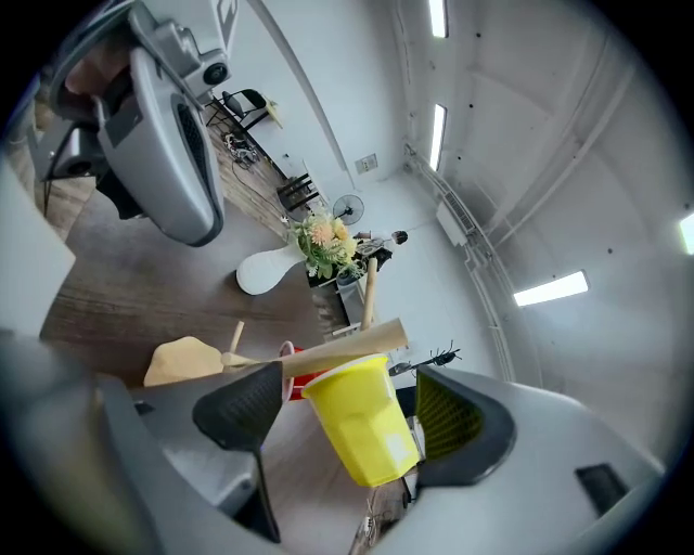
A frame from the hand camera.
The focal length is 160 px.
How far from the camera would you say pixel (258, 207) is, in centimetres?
198.7 centimetres

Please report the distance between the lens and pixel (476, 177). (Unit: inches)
81.5 inches

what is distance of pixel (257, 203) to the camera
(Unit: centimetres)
198.8 centimetres

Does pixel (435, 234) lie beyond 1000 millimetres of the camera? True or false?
true

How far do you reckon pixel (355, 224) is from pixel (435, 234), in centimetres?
187.2 centimetres

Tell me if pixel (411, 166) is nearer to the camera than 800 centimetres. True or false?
true

